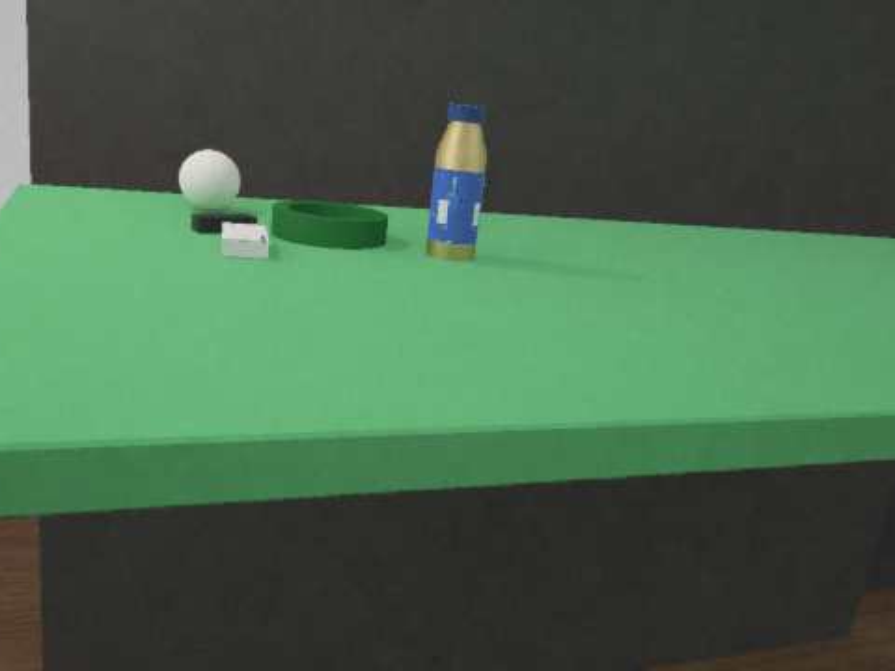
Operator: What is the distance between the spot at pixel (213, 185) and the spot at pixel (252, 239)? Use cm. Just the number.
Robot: 18.8
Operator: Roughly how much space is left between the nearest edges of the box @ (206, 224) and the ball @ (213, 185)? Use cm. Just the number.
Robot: 7.2
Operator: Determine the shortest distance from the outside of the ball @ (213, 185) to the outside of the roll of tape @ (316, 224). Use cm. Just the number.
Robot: 6.9
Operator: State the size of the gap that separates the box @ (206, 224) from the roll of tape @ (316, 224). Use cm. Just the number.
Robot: 1.2
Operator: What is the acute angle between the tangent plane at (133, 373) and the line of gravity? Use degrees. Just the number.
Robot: 90
